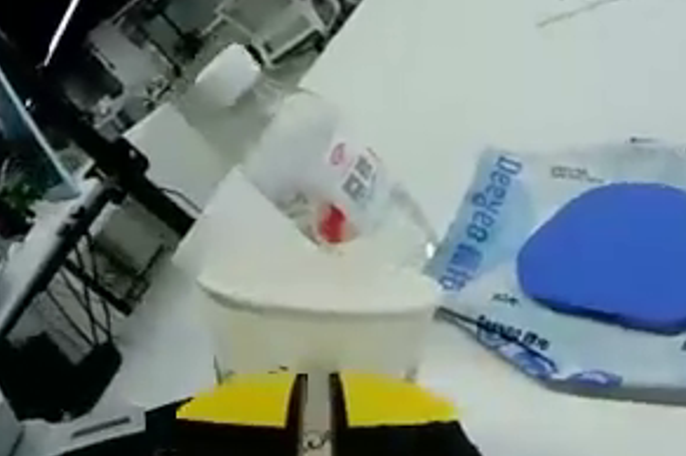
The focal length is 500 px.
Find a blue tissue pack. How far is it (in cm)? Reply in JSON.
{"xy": [574, 346], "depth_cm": 18.4}
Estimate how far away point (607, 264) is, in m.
0.196
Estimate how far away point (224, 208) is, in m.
0.634
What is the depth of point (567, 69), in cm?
34.4
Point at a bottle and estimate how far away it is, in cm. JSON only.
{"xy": [285, 135], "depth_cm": 24.4}
